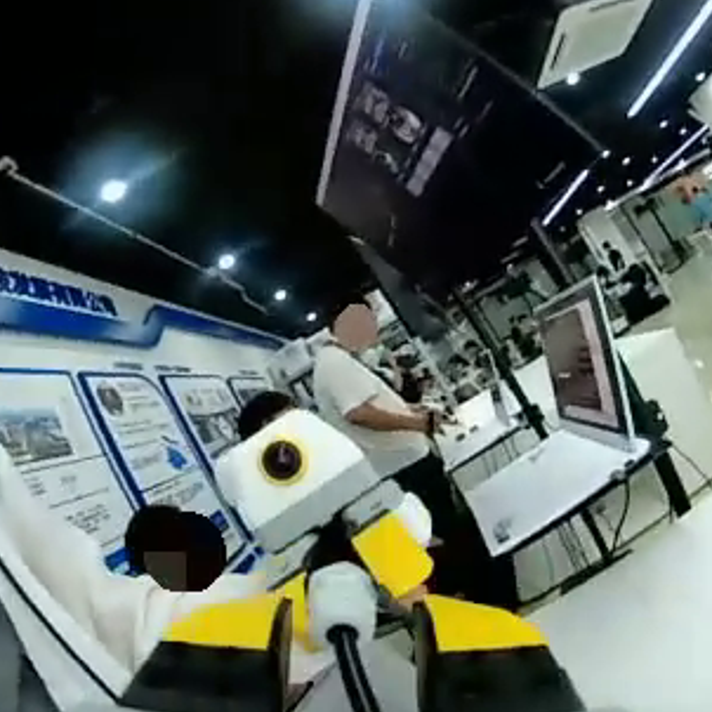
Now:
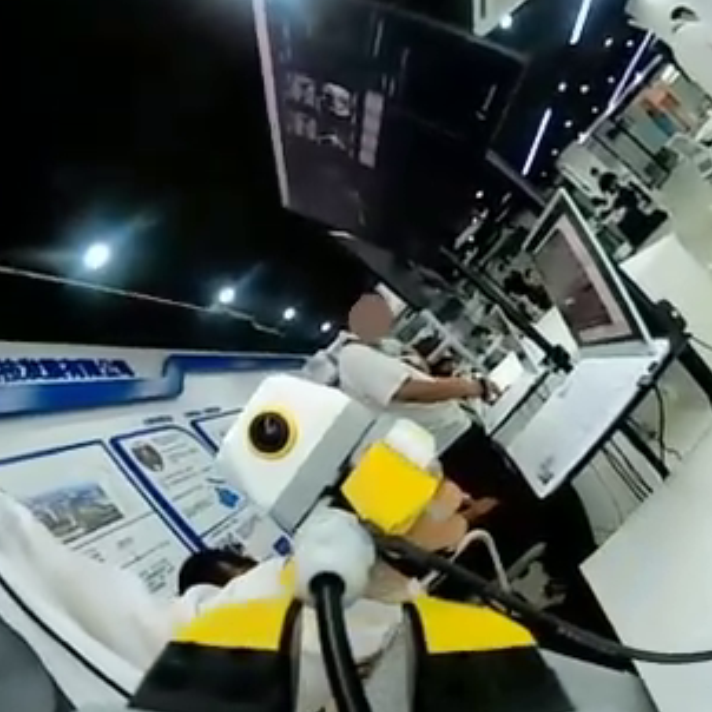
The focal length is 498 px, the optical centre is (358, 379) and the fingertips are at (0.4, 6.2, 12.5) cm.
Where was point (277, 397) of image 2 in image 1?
[294, 428]
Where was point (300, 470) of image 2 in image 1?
[300, 502]
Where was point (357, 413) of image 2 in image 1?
[365, 469]
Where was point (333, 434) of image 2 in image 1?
[341, 481]
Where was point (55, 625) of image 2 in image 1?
[24, 583]
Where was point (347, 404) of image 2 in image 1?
[356, 456]
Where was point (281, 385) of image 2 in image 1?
[300, 418]
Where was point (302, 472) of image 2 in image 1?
[302, 505]
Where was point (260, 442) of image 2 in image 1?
[271, 467]
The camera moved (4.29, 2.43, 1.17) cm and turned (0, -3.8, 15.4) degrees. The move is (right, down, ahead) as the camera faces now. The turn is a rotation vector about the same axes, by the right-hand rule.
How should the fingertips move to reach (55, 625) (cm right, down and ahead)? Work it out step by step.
In image 1: (24, 583)
Lens distortion: too large to triangulate
Depth ≈ 24.0 cm
Right of the camera ≈ -18.9 cm
Down from the camera ≈ 15.4 cm
From the fingertips = (right, down, depth) - fingertips = (-18.9, 15.4, 24.0) - (0.4, 6.2, 12.5) = (-19.3, 9.2, 11.5) cm
Between the fingers? no
